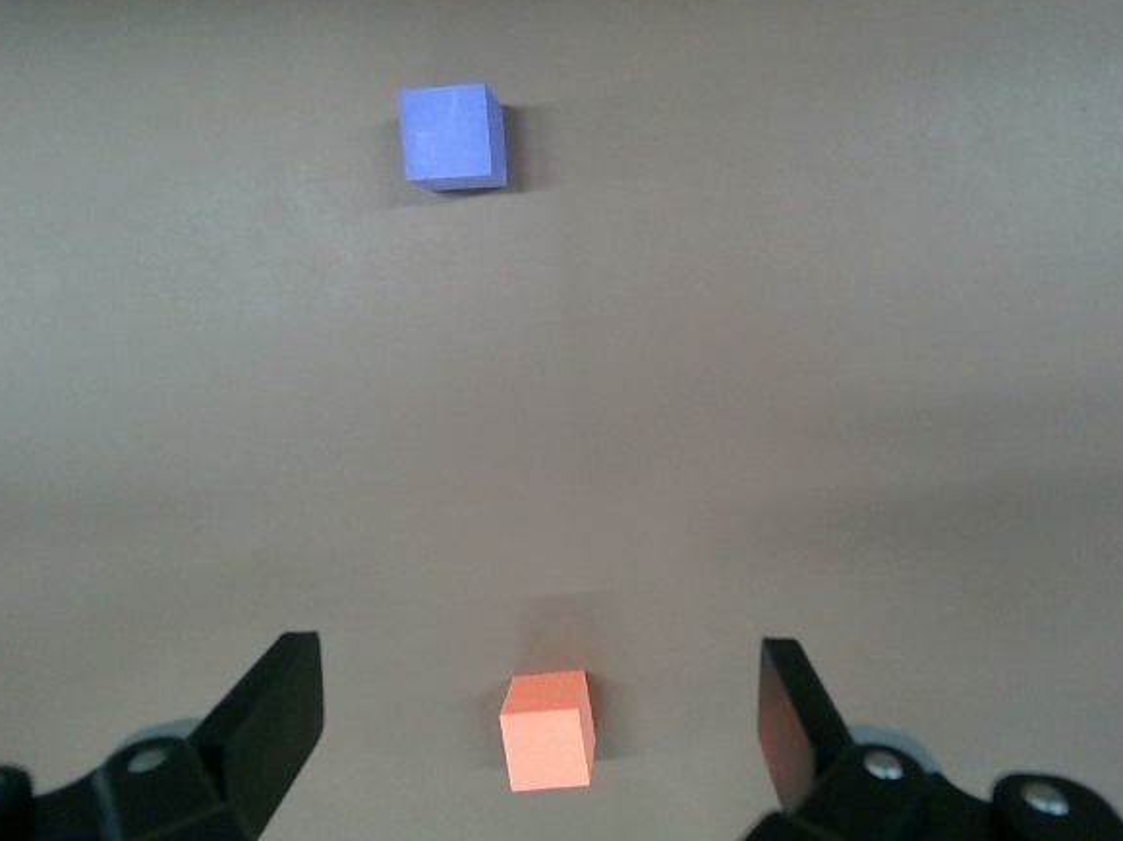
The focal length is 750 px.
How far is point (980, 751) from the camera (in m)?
0.601
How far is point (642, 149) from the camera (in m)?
0.550
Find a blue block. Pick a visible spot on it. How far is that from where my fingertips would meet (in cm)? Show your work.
Where the fingertips would meet: pixel (547, 652), depth ≈ 16.4 cm
Blue block: pixel (451, 124), depth ≈ 50.2 cm
Forward = object depth - fingertip depth = 50.2 - 16.4 = 33.8 cm
Right of the fingertips ≈ -8.7 cm
Down from the fingertips ≈ -23.1 cm
Distance = sqrt(forward^2 + right^2 + down^2) = sqrt(33.8^2 + (-8.7)^2 + (-23.1)^2) = 41.9 cm
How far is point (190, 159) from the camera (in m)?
0.568
